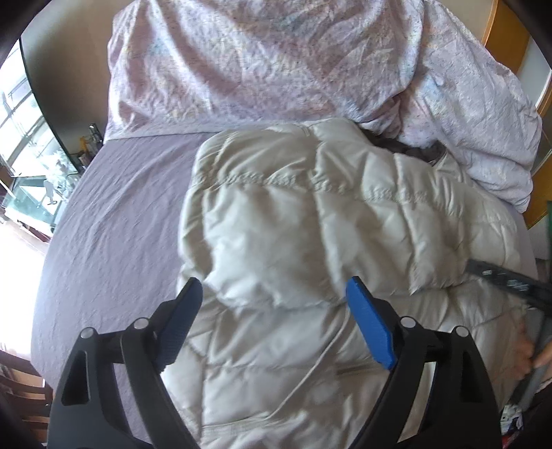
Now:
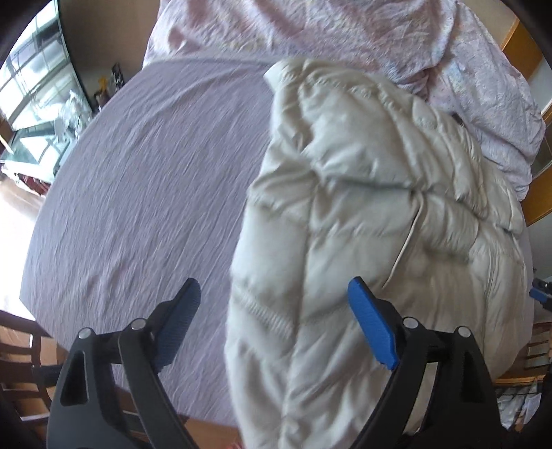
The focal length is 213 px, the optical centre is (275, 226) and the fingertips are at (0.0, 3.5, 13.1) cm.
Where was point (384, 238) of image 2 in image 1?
[279, 374]
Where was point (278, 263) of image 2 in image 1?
[182, 386]
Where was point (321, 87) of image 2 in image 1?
[228, 189]
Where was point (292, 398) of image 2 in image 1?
out of view
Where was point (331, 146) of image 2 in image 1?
[226, 279]
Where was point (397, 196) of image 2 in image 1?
[310, 320]
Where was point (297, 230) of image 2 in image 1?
[197, 361]
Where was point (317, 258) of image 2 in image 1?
[211, 387]
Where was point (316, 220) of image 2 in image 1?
[212, 354]
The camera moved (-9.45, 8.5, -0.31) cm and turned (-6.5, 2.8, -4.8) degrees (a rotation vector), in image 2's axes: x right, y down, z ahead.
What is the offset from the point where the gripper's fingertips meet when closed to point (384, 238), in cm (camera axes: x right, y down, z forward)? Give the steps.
Match in image 1: (279, 374)
Lens distortion: too large to triangulate
Depth by eye ~ 14.5 cm
Right of the camera ~ 8.2 cm
Down from the camera ~ 1.0 cm
From the fingertips = (right, down, depth) - fingertips = (8.2, 1.0, 14.5) - (0.0, 3.5, 13.1) = (8.2, -2.5, 1.4) cm
Between the fingers? no
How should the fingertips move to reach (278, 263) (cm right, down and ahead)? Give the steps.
Match in image 1: (182, 386)
Lens distortion: too large to triangulate
Depth by eye ~ 14.1 cm
Right of the camera = (x - centre x) * depth / focal length = (278 - 275) * 14.1 / 213 = 0.2 cm
Down from the camera = (y - centre y) * depth / focal length = (263 - 226) * 14.1 / 213 = 2.4 cm
From the fingertips = (right, down, depth) - fingertips = (0.2, 2.4, 14.1) - (0.0, 3.5, 13.1) = (0.2, -1.1, 1.0) cm
Between the fingers? maybe
